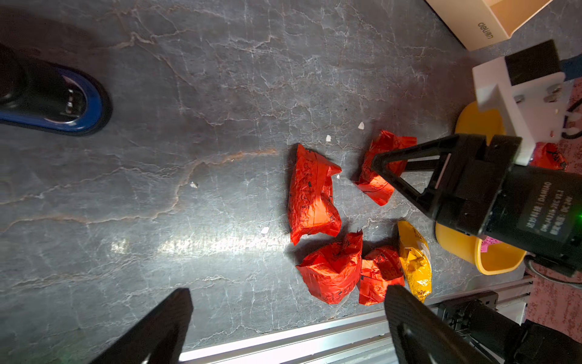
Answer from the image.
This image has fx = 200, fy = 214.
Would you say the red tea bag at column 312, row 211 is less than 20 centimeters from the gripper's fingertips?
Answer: yes
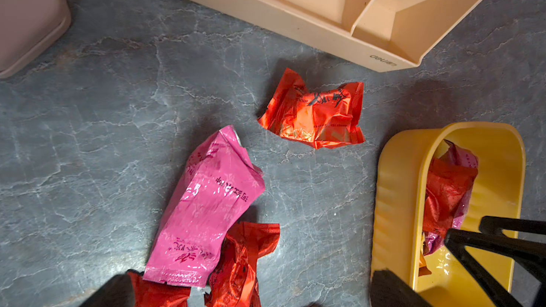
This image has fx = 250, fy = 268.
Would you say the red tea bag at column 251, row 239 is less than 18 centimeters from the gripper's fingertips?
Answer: yes
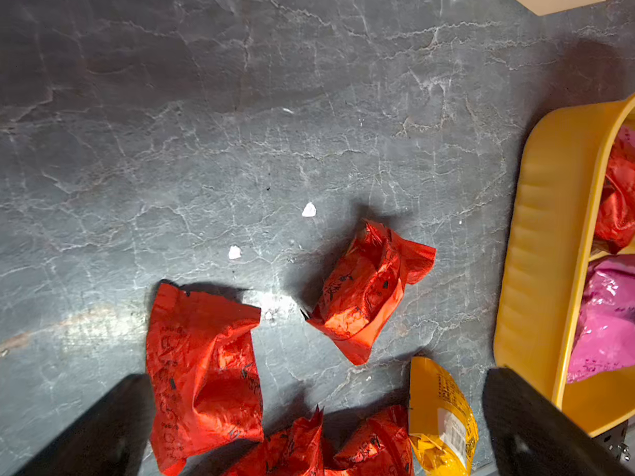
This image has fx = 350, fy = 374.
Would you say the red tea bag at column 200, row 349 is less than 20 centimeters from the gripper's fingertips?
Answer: yes
